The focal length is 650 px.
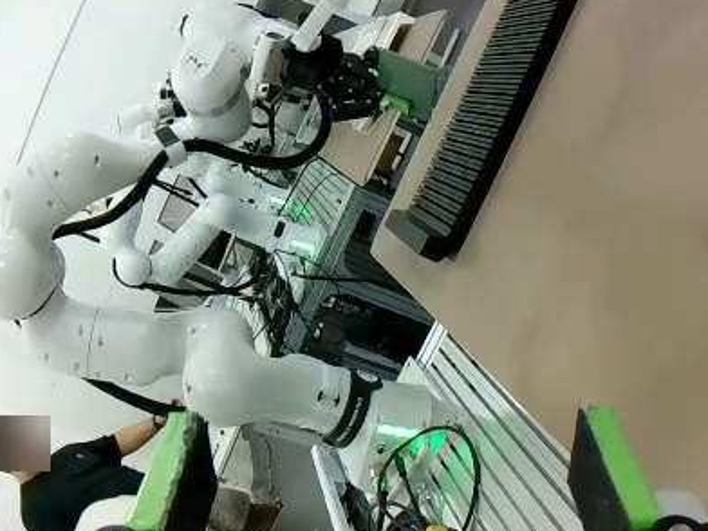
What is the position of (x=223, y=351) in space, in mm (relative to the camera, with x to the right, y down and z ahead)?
(-186, 122, 904)

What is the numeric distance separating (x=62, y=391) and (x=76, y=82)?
235.0 centimetres

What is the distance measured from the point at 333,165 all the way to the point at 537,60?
1.584 metres

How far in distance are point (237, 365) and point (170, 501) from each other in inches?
32.03

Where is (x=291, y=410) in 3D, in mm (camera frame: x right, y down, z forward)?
(-94, 219, 958)

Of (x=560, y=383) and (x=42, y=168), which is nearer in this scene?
(x=560, y=383)

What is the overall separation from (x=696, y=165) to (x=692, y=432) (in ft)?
0.734

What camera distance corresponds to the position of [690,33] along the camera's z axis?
1.771 ft

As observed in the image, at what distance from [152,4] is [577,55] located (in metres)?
4.582

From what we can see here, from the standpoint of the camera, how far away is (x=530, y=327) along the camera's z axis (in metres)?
0.631

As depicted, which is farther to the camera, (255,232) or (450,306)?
(255,232)

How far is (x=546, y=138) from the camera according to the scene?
0.732 metres

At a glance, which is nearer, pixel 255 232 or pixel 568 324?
pixel 568 324

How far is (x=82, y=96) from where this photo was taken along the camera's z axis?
15.338 feet

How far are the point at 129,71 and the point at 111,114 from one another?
372 mm

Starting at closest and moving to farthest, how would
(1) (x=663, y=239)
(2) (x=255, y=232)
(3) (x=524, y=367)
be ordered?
1. (1) (x=663, y=239)
2. (3) (x=524, y=367)
3. (2) (x=255, y=232)

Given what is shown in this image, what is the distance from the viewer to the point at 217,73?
889mm

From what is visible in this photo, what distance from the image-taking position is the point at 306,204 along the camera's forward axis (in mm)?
2464

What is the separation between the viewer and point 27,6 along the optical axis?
4.297 meters

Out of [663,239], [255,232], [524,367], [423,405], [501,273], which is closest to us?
[663,239]

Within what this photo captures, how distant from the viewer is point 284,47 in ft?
2.733

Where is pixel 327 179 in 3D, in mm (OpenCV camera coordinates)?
(-95, -310, 2336)

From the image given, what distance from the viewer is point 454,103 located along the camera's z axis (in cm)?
102.8
